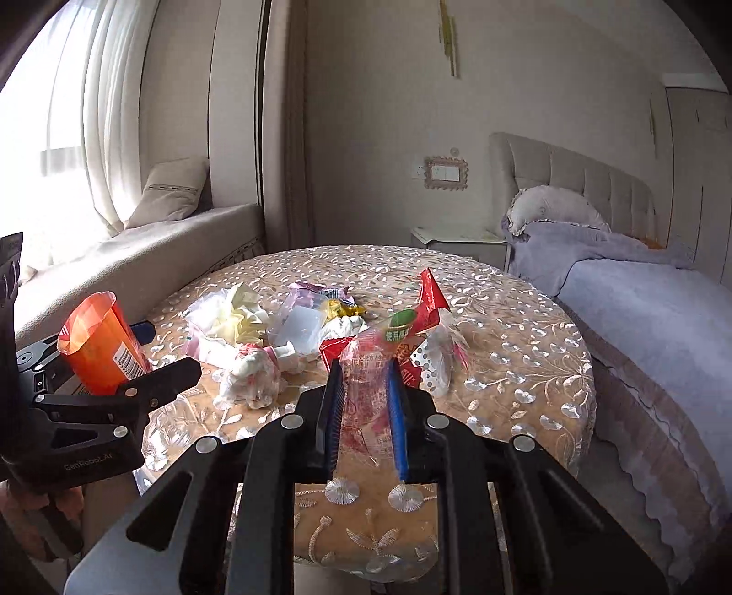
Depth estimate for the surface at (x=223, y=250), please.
78.0 cm.
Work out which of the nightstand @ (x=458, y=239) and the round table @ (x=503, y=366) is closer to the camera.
The round table.
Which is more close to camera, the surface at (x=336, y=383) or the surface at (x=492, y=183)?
The surface at (x=336, y=383).
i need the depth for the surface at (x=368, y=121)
133.0 cm.
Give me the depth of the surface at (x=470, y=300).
45.8 cm.
